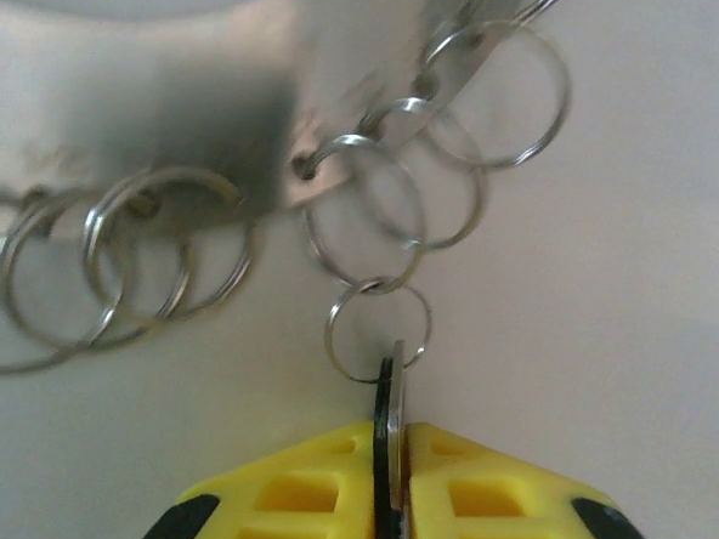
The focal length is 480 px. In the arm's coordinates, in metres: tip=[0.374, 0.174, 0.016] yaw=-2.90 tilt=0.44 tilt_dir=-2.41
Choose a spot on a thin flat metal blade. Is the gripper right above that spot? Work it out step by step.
Thin flat metal blade: at (383, 396)
Where the gripper would land: (391, 441)
Gap right in the image ≈ -0.004 m
Gap up in the image ≈ 0.016 m
Image right, in the arm's axes = (cos(yaw), sin(yaw)) = (cos(-2.90), sin(-2.90)) = (-0.971, -0.239)
Image up, in the arm's axes = (-sin(yaw), cos(yaw)) = (0.239, -0.971)
Move = gap right × image right + gap up × image up = -0.004 × (-0.971, -0.239) + 0.016 × (0.239, -0.971) = (0.008, -0.015) m
Goal = tip + move = (0.374, 0.174) + (0.008, -0.015) = (0.382, 0.159) m
Distance to move = √(0.008² + (-0.015)²) = 0.017 m
Lined up (within 0.02 m)? 0.017 < 0.02, so yes
